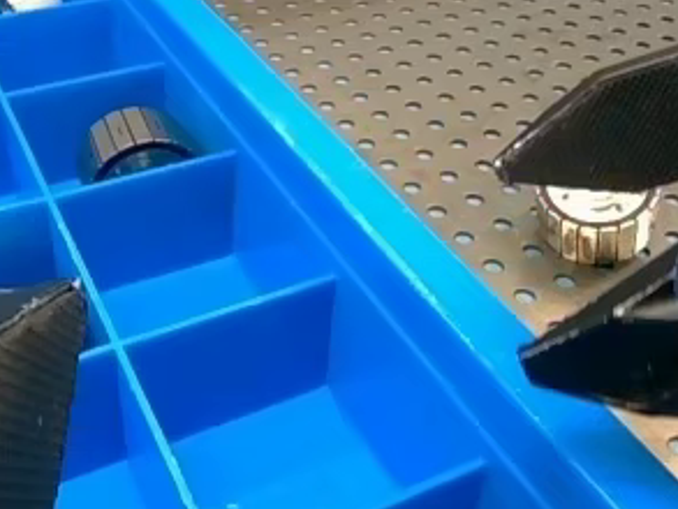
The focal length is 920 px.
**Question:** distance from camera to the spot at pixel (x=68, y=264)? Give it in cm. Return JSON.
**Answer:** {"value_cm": 21.6}

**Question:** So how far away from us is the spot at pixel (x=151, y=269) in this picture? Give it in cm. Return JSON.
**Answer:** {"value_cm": 25.0}

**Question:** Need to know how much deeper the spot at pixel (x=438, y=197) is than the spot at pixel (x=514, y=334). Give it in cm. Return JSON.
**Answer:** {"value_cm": 13.1}

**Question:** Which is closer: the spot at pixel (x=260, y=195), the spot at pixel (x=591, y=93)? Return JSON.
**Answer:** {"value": "spot at pixel (x=591, y=93)"}

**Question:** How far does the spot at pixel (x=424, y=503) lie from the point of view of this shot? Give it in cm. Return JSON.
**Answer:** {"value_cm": 16.4}

